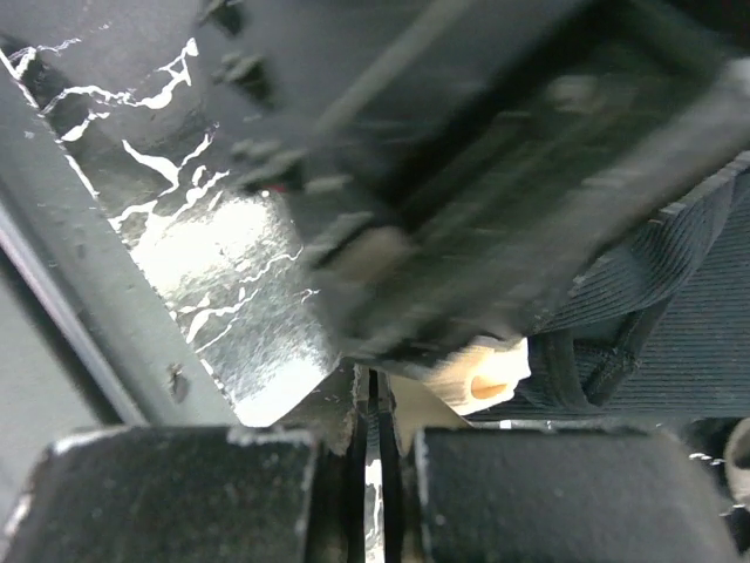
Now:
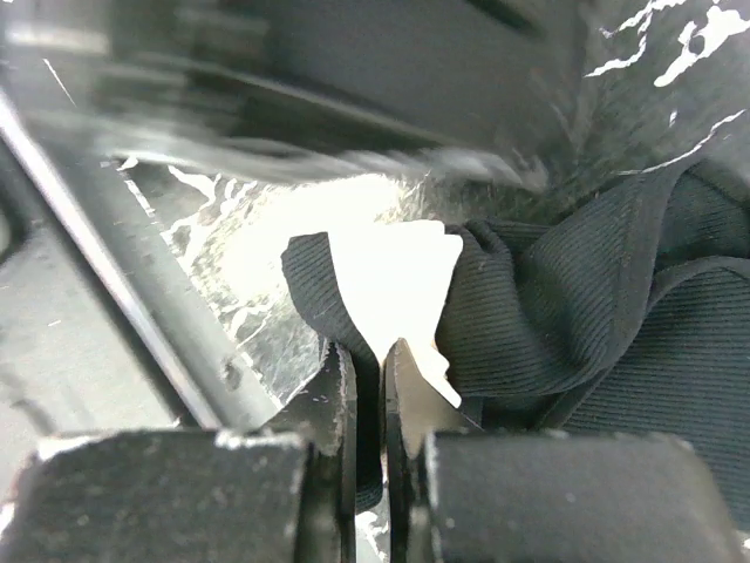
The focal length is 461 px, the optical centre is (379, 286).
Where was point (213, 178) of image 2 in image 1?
[178, 163]
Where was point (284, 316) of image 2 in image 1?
[253, 319]
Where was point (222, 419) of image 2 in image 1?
hidden
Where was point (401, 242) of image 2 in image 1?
hidden
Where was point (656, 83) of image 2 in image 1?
hidden
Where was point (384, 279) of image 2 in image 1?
hidden
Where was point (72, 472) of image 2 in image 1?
on the gripper
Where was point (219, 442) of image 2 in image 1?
on the gripper
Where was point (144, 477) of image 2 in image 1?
on the gripper
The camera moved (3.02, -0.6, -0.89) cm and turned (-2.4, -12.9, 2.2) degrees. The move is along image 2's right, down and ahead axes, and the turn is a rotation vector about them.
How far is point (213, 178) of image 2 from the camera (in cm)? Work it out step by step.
In image 1: (178, 163)
Lens distortion: small
Corrected for the turn = (178, 163) rotated by (2.4, 12.9, -2.2) degrees = (286, 157)
Shift in x = 286 - 213 = 73 px
Pixels from centre = 286 - 379 = -93 px
Depth = (focal length * move right - pixels from centre * move ahead) / shift = (461 * 3.02 - (-93) * (-0.89)) / 73 = (1392.22 - 82.77) / 73 = 1309.45 / 73 = 17.9 cm
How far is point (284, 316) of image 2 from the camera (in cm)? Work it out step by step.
In image 1: (253, 319)
Lens distortion: small
Corrected for the turn = (253, 319) rotated by (2.4, 12.9, -2.2) degrees = (361, 301)
Shift in x = 361 - 284 = 77 px
Pixels from centre = 361 - 379 = -18 px
Depth = (focal length * move right - pixels from centre * move ahead) / shift = (461 * 3.02 - (-18) * (-0.89)) / 77 = (1392.22 - 16.02) / 77 = 1376.2 / 77 = 17.9 cm
